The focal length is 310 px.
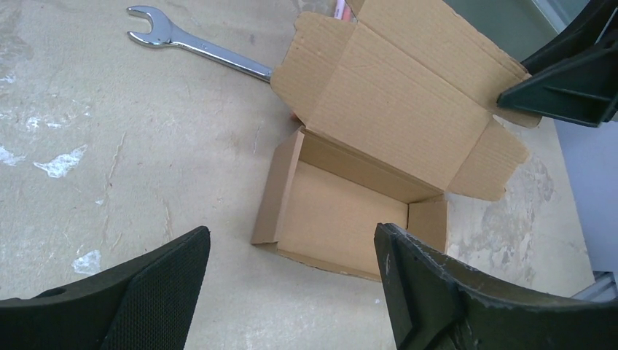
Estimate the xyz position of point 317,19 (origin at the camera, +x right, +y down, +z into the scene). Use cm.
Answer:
(0.2, -11.3, 22.2)

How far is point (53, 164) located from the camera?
208 mm

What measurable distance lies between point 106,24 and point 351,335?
1.115ft

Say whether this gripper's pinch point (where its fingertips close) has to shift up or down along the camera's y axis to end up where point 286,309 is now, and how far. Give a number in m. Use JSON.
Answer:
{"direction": "down", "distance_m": 0.090}

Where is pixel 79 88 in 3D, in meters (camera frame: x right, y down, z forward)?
(-0.169, -0.064, 0.224)

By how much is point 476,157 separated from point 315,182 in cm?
16.4

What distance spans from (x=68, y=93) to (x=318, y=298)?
10.09 inches

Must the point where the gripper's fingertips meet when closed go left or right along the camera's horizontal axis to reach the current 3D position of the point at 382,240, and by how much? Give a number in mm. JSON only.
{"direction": "right", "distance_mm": 39}

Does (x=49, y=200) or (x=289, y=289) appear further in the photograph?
(x=289, y=289)

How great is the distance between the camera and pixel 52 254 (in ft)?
0.65

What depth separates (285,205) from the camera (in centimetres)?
23.3

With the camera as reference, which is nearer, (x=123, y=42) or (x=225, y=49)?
(x=123, y=42)

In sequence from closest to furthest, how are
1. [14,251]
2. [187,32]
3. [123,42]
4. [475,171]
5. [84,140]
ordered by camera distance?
[14,251], [84,140], [123,42], [187,32], [475,171]

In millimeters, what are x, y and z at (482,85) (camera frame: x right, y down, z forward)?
(158, -86, 291)

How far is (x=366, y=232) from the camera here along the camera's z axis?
0.33 metres

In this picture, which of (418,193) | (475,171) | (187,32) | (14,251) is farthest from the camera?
(418,193)

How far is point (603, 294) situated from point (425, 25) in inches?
25.77

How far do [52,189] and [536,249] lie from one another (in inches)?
24.35

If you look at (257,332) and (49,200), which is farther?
(257,332)

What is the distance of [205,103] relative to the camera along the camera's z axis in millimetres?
270

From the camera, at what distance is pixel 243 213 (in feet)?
0.88

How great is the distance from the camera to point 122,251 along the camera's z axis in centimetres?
21.8

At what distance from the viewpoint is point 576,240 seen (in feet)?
1.89

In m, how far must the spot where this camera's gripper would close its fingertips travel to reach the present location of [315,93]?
0.13

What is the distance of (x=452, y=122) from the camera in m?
0.30

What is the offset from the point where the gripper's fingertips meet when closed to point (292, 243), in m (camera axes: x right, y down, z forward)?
(-0.011, 0.035, 0.138)

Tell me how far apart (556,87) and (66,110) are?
385 mm
